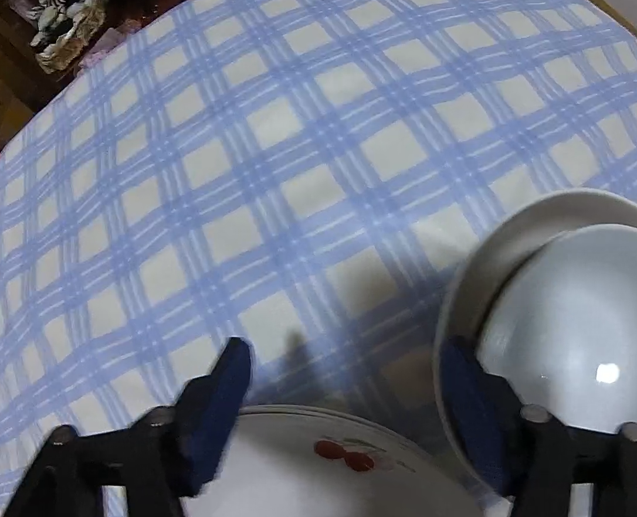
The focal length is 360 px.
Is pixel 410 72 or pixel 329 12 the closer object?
pixel 410 72

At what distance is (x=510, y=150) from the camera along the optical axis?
17.9cm

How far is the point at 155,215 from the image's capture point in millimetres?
212

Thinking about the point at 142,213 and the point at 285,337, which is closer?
the point at 285,337

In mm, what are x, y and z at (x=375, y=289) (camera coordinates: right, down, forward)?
(28, 15, 175)

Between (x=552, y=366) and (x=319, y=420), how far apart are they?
10.1 centimetres

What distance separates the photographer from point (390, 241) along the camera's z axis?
180mm

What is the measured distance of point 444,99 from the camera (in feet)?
0.636

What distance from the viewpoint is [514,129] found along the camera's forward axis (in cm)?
18.2

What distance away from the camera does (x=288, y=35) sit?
229 mm

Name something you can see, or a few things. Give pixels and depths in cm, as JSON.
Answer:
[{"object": "nested bowls", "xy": [593, 337], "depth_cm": 11.6}]

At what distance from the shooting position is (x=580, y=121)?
0.177 metres

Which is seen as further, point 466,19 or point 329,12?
point 329,12

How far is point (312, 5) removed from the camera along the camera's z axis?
0.771 feet

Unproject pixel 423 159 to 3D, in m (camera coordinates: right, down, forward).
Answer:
(0.057, -0.054, 0.187)

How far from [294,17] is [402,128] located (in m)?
0.136

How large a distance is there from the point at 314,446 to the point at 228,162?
16.6cm
